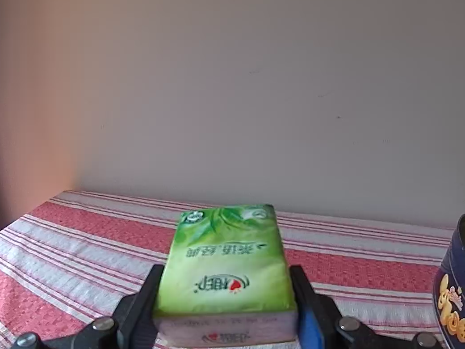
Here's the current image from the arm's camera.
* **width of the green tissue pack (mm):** 50
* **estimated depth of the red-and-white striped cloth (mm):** 272
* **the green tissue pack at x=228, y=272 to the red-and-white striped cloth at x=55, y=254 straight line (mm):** 268
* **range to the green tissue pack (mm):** 102
